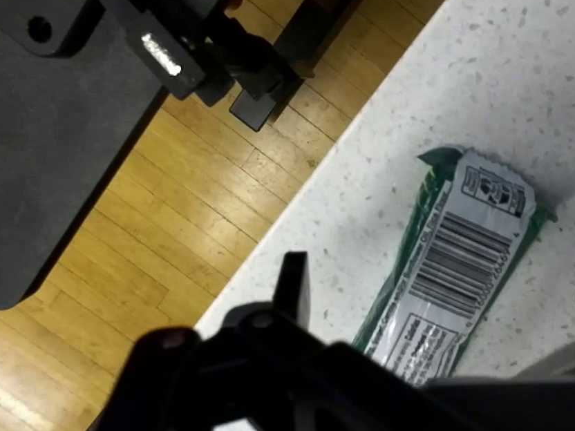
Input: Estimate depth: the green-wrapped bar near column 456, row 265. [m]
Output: Close to 0.168m.
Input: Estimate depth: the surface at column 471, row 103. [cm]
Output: 17.8cm.
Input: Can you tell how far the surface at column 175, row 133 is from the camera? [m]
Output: 1.149m.
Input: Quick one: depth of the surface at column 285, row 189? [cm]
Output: 112.3cm.
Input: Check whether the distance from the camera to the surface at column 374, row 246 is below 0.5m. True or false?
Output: true
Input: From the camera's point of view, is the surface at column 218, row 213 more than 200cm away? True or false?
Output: false
